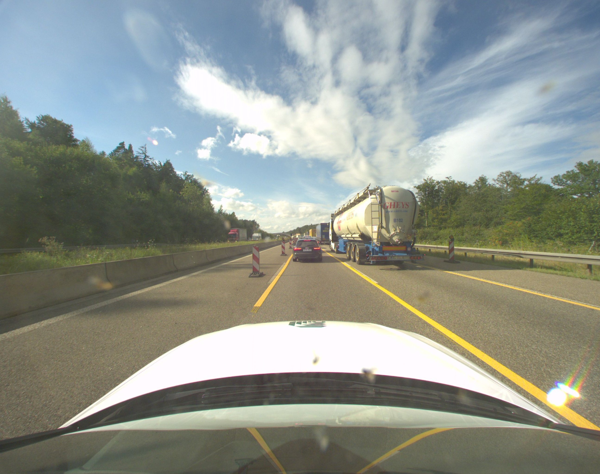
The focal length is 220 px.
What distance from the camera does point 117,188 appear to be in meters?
31.7

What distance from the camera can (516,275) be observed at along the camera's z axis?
26.6 ft

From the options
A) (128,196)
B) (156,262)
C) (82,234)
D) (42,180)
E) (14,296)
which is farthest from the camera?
(128,196)

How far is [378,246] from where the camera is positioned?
995 cm

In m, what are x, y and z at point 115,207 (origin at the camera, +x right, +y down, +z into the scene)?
(-25.88, -3.74, 30.77)

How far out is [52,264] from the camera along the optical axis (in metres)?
5.85

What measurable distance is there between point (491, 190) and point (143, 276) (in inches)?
3193

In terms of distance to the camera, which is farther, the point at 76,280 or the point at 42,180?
the point at 42,180

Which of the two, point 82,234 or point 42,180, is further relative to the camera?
point 82,234

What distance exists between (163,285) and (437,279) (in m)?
9.07

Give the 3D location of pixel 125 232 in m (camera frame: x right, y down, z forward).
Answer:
(-27.55, -0.41, 34.58)

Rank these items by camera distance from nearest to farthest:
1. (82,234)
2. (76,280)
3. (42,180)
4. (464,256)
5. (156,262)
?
(76,280) < (156,262) < (464,256) < (42,180) < (82,234)

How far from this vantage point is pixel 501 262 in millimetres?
11412

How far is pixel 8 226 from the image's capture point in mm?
21172

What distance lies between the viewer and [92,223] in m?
28.5

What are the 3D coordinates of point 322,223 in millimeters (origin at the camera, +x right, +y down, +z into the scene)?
(3427, -2122, 41161)

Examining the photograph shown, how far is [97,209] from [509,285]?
128 ft

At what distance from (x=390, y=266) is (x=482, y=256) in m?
6.40

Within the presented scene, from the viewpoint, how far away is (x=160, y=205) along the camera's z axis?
1783 inches

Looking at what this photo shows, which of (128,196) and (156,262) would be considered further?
(128,196)

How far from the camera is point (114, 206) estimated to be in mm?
30244

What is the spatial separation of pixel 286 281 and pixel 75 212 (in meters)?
33.2

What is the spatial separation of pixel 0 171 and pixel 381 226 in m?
32.0
